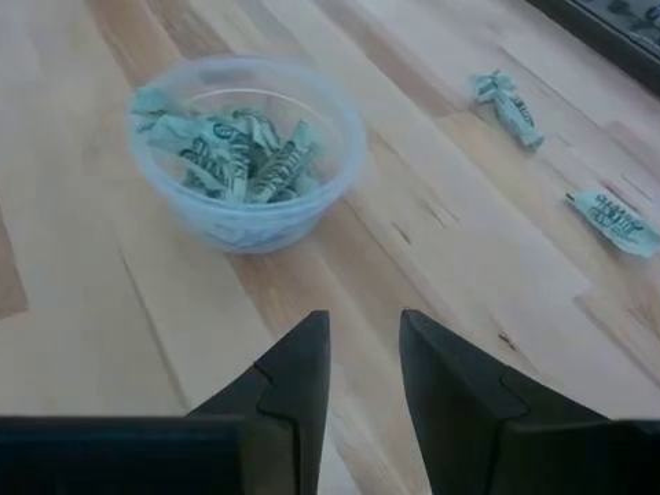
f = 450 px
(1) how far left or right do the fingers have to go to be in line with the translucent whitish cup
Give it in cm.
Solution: Left: 6.6 centimeters
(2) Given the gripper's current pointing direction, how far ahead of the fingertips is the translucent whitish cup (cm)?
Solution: Approximately 14.9 centimeters
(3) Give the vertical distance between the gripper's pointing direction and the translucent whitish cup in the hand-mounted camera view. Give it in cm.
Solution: Up: 5.6 centimeters
